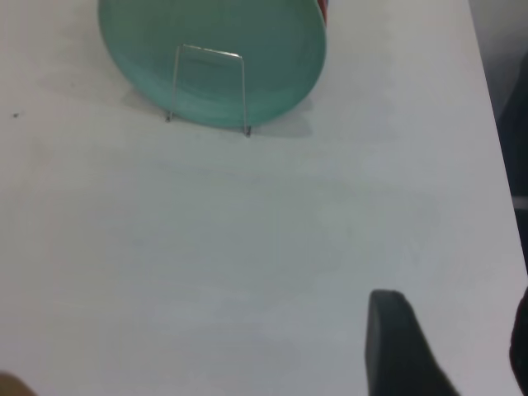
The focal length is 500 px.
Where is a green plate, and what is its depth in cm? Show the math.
Position in the image: (272, 49)
Edge pixels: (119, 68), (322, 68)
Size in pixels = 322 - 119 = 203 px
Physical size ≈ 20.1 cm
Distance from the camera = focal length × physical size / size in pixels = 500 × 20.1 / 203 = 49.5 cm
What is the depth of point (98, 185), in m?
0.475
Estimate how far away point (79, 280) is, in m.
0.427
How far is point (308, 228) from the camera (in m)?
0.480
